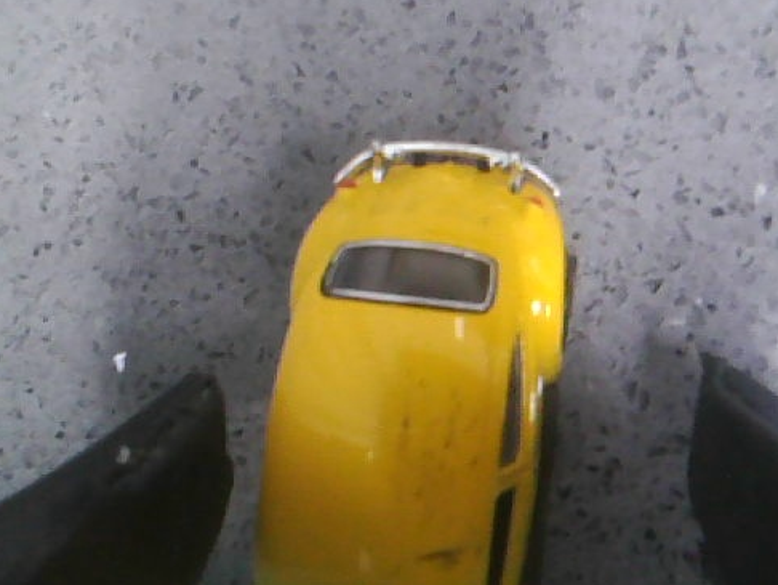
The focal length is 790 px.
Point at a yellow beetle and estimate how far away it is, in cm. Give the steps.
Pixel: (421, 356)
Opposite edges: (274, 393), (542, 417)
Span in the image = √((542 − 274)² + (417 − 393)²) = 269 px
Physical span ≈ 3.9 cm
Distance = focal length × physical span ÷ span in the image = 790 × 3.9 ÷ 269 = 11.5 cm
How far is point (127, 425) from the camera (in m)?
0.09
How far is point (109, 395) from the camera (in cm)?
15.5
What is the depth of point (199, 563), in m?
0.10
